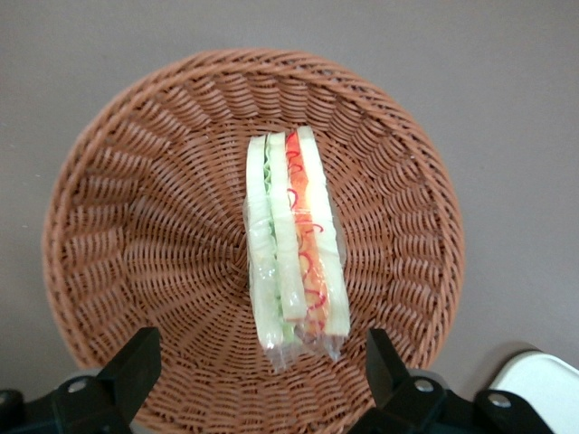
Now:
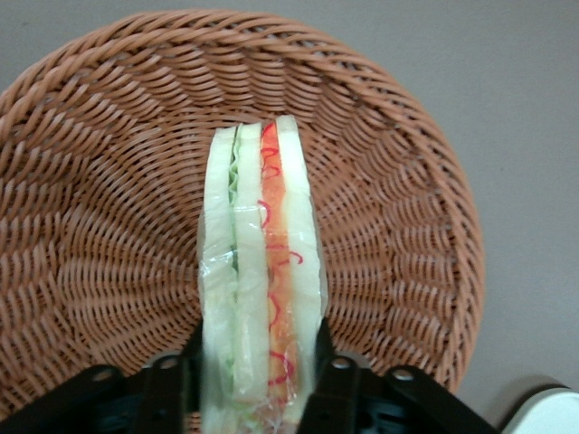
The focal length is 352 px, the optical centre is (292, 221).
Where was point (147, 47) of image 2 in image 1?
[206, 76]
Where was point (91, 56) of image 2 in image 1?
[167, 84]
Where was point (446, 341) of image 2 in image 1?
[435, 303]
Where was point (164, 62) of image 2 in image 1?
[216, 86]
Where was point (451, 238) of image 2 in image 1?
[438, 219]
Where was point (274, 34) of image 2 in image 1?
[301, 66]
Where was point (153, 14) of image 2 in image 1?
[212, 51]
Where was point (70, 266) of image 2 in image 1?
[134, 246]
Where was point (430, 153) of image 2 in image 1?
[419, 153]
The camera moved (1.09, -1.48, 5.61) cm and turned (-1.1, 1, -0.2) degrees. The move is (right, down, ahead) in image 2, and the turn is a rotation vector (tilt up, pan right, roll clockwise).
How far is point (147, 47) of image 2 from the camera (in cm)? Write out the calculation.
In image 1: (206, 76)
Lens distortion: small
Corrected for the turn = (206, 76) rotated by (1.1, -1, 0.2) degrees = (199, 67)
Parallax in x = 199 - 147 = 52 px
Pixels from centre = 199 - 292 = -93 px
Depth = (focal length * move right - pixels from centre * move ahead) / parallax = (352 * 1.09 - (-93) * 5.61) / 52 = (383.68 - (-521.73)) / 52 = 905.41 / 52 = 17.4 cm
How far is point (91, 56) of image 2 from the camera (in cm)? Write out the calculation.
In image 1: (167, 84)
Lens distortion: small
Corrected for the turn = (167, 84) rotated by (1.1, -1, 0.2) degrees = (160, 75)
Parallax in x = 160 - 91 = 69 px
Pixels from centre = 160 - 292 = -132 px
Depth = (focal length * move right - pixels from centre * move ahead) / parallax = (352 * 1.09 - (-132) * 5.61) / 69 = (383.68 - (-740.52)) / 69 = 1124.2 / 69 = 16.3 cm
